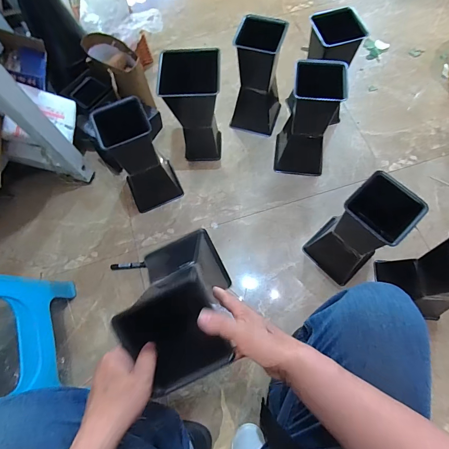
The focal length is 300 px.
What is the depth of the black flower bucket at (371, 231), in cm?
70.7
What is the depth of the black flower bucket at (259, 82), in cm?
88.0
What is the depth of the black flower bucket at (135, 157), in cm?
80.6
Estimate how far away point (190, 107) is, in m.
0.785
